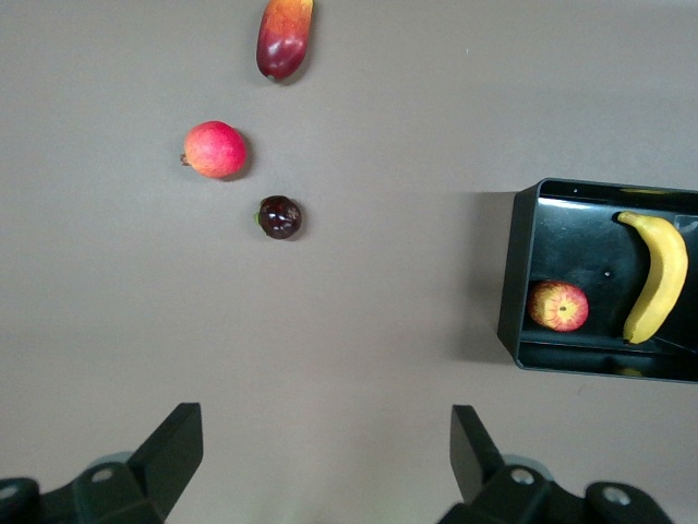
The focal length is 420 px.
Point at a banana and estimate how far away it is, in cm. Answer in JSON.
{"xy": [657, 274], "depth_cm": 58.2}
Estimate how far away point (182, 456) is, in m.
0.135
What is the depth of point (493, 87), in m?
0.594
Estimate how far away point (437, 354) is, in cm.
64.0
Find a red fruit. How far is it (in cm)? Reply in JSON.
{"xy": [215, 149], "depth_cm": 55.1}
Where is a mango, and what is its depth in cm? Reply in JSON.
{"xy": [285, 37], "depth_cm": 54.1}
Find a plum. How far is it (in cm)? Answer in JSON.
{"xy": [280, 216], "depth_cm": 57.0}
